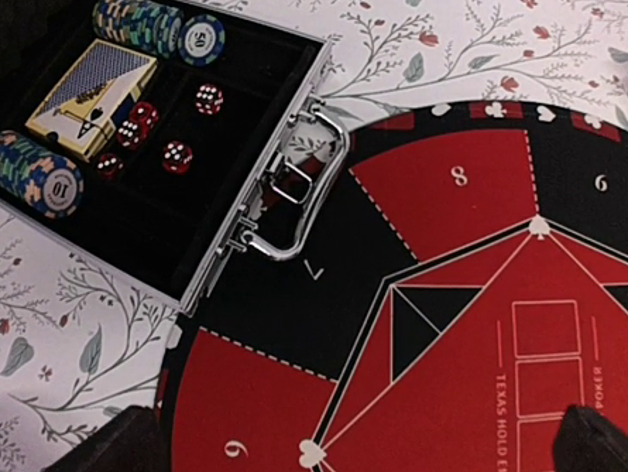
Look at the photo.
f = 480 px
Given 150 millimetres, is the round mat @ <474, 327> nearer the camera than that?
A: No
B: Yes
Answer:
A
At what distance from the camera does point <301, 259> appear?
A: 1320 millimetres
B: 486 millimetres
C: 295 millimetres
D: 801 millimetres
Answer:
C
What is the distance between the round mat @ <474, 327> and point <93, 270>, measured point to point?
A: 245 millimetres
B: 168 millimetres
Answer:
A
